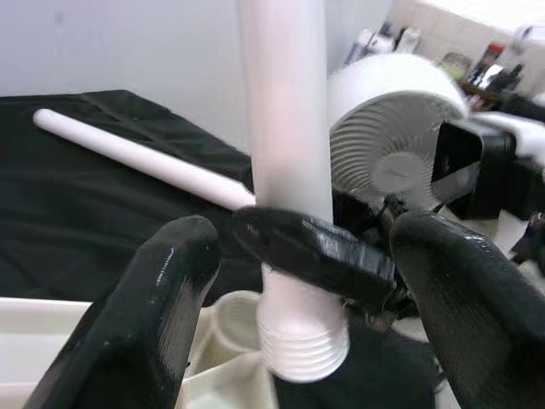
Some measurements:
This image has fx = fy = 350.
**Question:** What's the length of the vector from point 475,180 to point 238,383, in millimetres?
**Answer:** about 198 mm

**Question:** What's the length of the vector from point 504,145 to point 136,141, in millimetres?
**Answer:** about 518 mm

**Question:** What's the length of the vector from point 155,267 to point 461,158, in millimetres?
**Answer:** about 132 mm

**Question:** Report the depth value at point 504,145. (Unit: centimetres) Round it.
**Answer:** about 13 cm

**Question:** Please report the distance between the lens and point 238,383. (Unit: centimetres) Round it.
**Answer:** about 24 cm

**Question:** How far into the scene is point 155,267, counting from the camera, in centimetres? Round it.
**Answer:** about 7 cm

